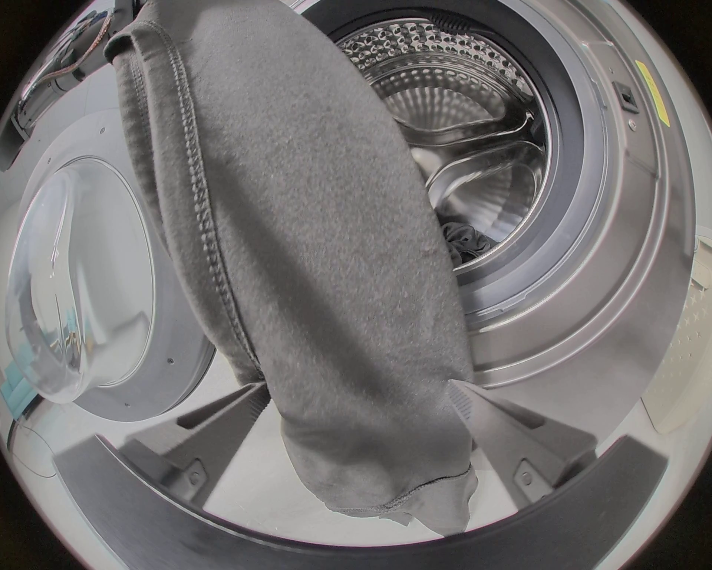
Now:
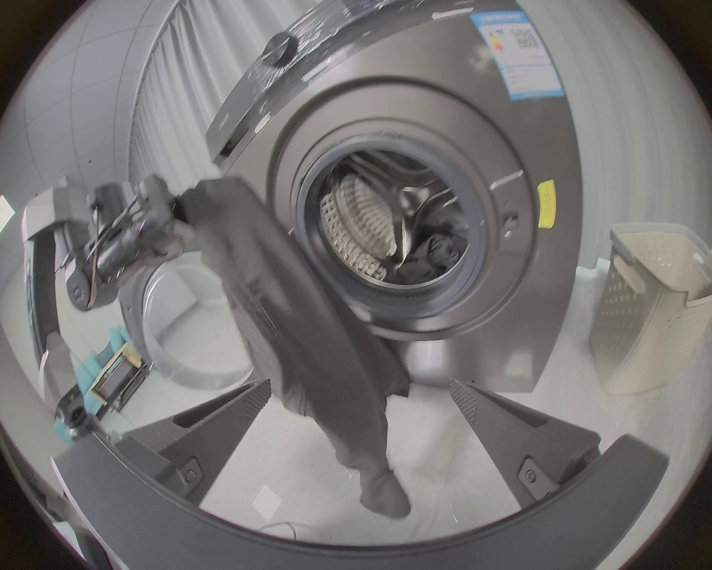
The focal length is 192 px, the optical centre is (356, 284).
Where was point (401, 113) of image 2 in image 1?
out of view
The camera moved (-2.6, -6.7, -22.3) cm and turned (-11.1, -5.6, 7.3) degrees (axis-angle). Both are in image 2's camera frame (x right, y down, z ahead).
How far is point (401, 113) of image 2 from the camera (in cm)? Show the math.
In image 1: out of view, so can't triangulate
Depth: about 17.4 cm
